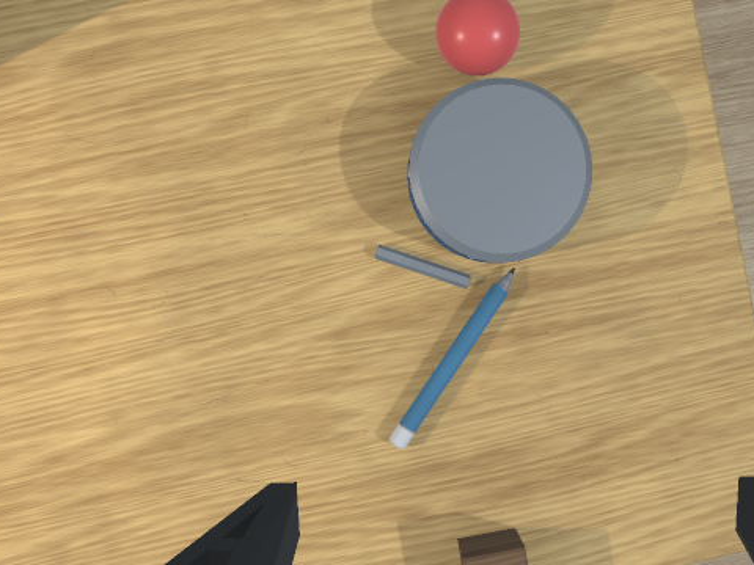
fingertip offset to the spot at pixel (663, 61) - right: 9.9 cm, up: 8.4 cm, forward: 30.3 cm
the pen seen at (451, 361) distance from lens - 38.8 cm
sideways move to the pen seen at (451, 361) - left: 0.8 cm
the can seen at (500, 170) above/below tool axis (wrist cam) - up: 3.4 cm
the spot at pixel (724, 187) offset from fingertips - right: 13.1 cm, up: 2.2 cm, forward: 29.3 cm
the spot at pixel (391, 487) left or right of hand - left
the driver bit seen at (423, 266) L/R of the fingertips - left
